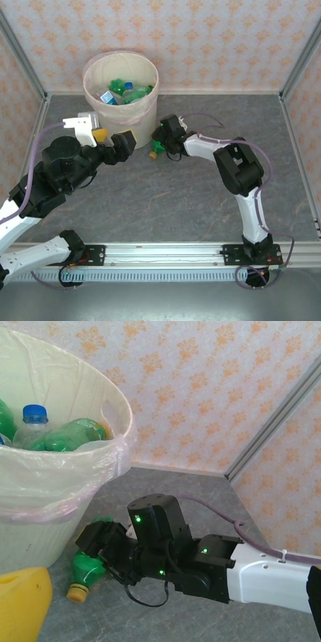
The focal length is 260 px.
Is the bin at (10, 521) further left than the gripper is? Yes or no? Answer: Yes
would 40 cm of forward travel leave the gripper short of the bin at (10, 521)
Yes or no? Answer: No
